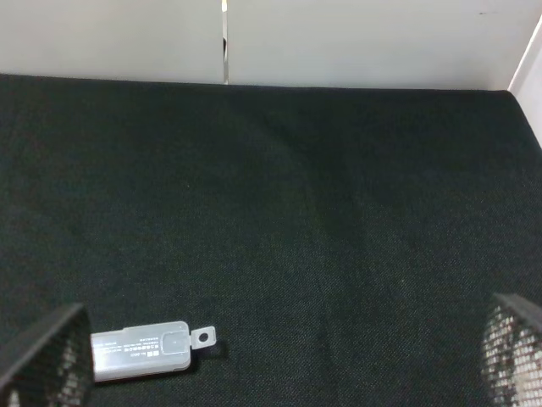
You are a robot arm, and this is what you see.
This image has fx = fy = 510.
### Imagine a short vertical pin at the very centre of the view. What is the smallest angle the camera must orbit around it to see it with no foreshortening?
46 degrees

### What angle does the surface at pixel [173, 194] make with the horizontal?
0 degrees

